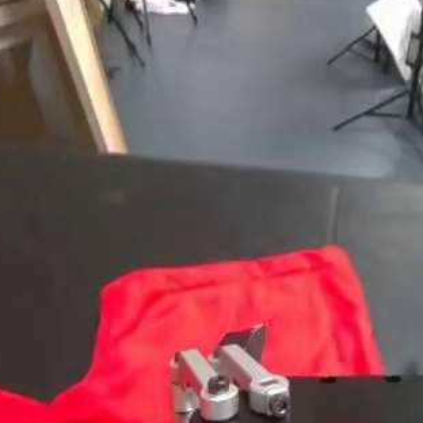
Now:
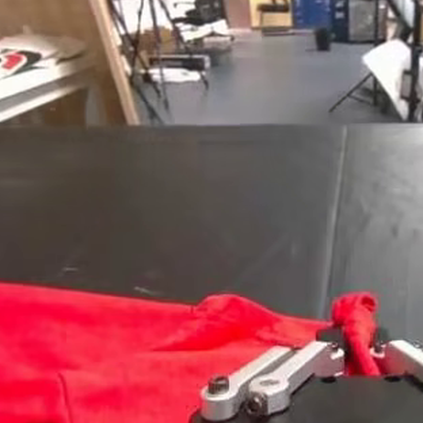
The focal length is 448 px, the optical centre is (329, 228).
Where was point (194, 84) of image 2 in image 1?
[181, 18]
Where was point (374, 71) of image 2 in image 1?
[378, 24]
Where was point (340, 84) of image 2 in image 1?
[341, 36]
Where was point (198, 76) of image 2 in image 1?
[186, 9]
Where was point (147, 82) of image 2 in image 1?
[129, 10]
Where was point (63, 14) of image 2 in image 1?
out of view
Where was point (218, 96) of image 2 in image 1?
[208, 35]
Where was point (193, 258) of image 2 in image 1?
out of view
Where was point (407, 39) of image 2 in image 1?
out of view
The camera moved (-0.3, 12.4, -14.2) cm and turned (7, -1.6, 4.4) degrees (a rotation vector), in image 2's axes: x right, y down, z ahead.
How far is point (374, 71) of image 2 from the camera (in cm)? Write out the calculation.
In image 1: (378, 24)
Lens distortion: small
Corrected for the turn = (378, 24) rotated by (-7, 1.6, -4.4) degrees = (375, 83)
Parallax in y = 83 - 71 = 12 px
Pixels from centre = 83 - 228 = -145 px
Depth = (focal length × move down - pixels from centre × move ahead) / parallax = (448 × 12.4 - (-145) × (-14.2)) / 12 = (5555.2 - 2059) / 12 = 3496.2 / 12 = 291.3 cm
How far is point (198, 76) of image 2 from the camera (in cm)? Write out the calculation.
In image 1: (186, 9)
Lens distortion: small
Corrected for the turn = (186, 9) rotated by (-7, 1.6, -4.4) degrees = (193, 85)
Parallax in y = 85 - 76 = 9 px, too small to triangulate
Depth by eye ≈ 424.2 cm
